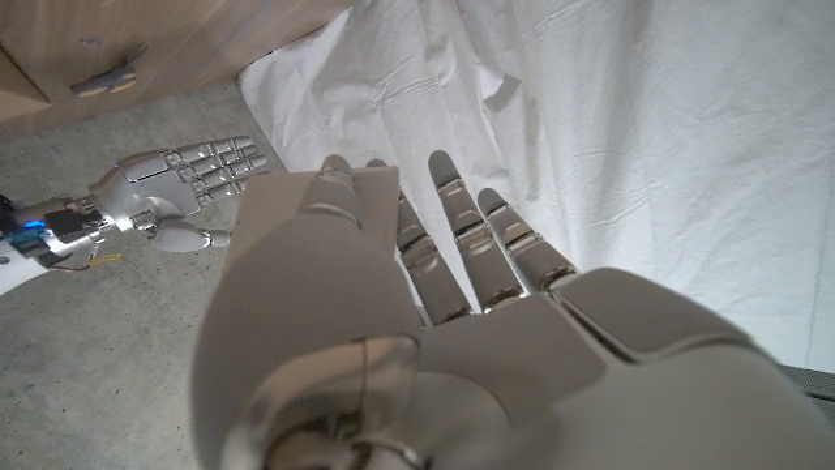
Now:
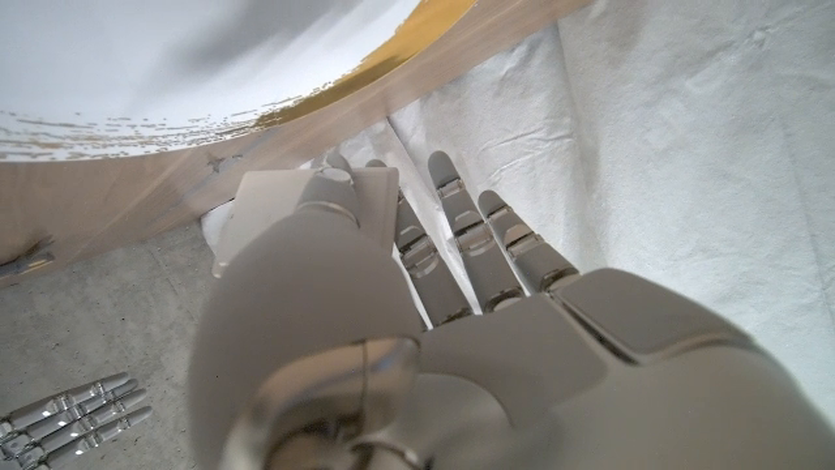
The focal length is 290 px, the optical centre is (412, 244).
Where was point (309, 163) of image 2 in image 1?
[345, 17]
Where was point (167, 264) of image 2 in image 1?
[212, 120]
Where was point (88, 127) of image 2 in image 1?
out of view
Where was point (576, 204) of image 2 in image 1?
[618, 54]
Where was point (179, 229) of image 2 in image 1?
[218, 85]
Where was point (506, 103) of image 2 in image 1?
out of view
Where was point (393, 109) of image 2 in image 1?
out of view
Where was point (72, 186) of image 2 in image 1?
out of view
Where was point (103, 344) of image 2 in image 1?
hidden
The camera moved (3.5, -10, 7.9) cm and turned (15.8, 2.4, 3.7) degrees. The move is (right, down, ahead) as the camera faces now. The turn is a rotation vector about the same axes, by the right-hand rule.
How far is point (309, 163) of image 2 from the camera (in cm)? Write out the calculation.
Match in image 1: (345, 17)
Lens distortion: small, but non-square pixels can throw off triangulation
Depth ≈ 65.9 cm
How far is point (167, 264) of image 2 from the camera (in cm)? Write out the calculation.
Match in image 1: (212, 120)
Lens distortion: small, but non-square pixels can throw off triangulation
Depth ≈ 75.7 cm
